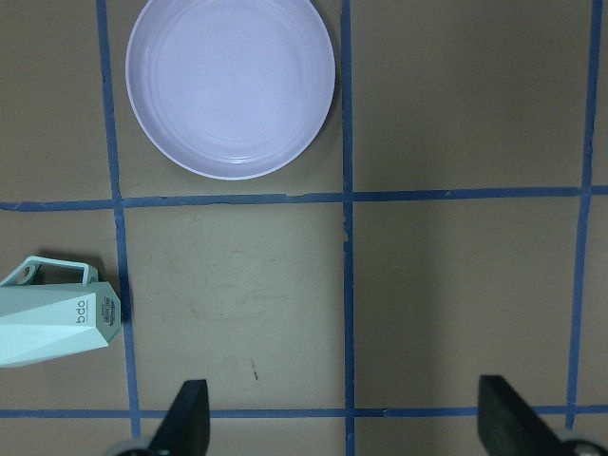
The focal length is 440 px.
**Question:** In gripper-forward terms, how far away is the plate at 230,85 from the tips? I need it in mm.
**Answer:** 296 mm

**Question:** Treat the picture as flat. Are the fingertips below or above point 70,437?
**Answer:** above

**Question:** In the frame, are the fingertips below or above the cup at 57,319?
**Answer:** below

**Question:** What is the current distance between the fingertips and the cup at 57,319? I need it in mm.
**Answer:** 353 mm

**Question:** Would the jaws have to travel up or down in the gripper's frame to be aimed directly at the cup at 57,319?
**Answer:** down

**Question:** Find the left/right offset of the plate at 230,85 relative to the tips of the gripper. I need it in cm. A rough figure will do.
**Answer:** left: 9 cm

